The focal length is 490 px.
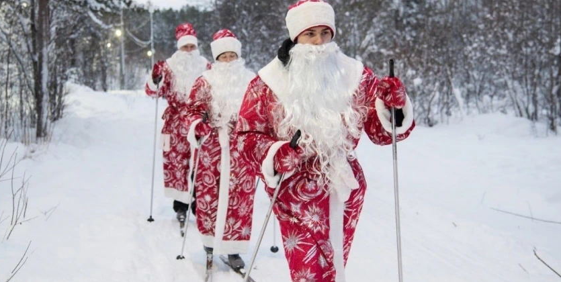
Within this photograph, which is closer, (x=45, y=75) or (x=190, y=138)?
(x=190, y=138)

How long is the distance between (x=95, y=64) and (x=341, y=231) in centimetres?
2598

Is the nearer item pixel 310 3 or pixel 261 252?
pixel 310 3

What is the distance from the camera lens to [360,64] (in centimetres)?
256

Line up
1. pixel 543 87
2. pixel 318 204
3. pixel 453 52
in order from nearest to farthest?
1. pixel 318 204
2. pixel 543 87
3. pixel 453 52

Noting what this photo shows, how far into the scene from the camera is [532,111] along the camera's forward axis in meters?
11.4

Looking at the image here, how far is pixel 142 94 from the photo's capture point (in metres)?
25.2

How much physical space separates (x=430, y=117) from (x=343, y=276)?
431 inches

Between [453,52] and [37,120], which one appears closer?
[37,120]

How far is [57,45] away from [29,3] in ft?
5.20

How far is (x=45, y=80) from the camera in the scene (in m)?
8.18

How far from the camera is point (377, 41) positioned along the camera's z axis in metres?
19.3

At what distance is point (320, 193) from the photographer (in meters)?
2.36

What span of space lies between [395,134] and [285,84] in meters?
0.60

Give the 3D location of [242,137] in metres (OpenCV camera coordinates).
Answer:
(-0.20, -0.02, 2.51)

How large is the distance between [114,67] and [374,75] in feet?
121

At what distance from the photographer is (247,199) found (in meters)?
3.98

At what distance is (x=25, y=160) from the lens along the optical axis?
21.7ft

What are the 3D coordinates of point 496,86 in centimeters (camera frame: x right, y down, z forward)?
(717, -182, 1632)

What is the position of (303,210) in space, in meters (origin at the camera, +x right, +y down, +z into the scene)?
(0.11, 0.33, 2.35)

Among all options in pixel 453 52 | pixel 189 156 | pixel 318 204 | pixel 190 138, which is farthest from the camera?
pixel 453 52

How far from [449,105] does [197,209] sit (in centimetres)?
1138

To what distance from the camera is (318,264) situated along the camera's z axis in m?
2.28
